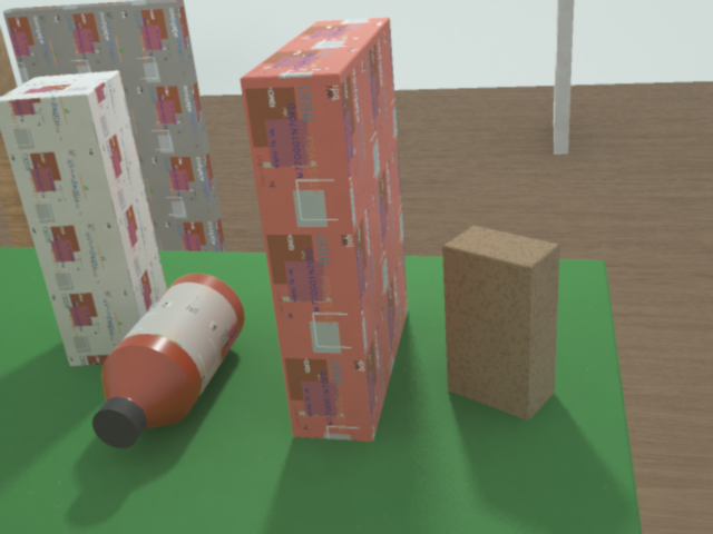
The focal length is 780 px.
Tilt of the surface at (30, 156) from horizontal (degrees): 90
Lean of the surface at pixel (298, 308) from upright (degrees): 0
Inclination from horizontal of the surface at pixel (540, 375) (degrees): 90
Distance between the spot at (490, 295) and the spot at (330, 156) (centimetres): 14
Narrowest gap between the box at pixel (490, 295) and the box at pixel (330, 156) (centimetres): 4
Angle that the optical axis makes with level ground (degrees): 26
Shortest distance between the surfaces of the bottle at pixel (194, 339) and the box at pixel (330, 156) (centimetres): 6
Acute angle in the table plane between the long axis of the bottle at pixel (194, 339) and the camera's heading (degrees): 14
